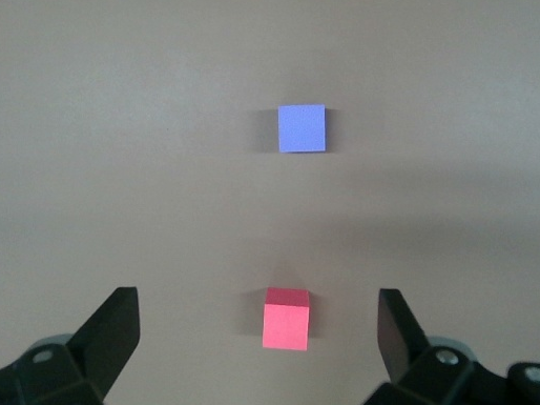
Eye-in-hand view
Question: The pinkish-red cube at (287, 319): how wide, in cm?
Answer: 6.2 centimeters

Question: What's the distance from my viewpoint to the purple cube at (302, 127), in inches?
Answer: 21.0 inches

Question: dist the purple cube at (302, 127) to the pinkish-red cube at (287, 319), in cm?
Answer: 25.8 centimeters

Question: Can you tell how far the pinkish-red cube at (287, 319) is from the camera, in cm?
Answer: 54.8 centimeters

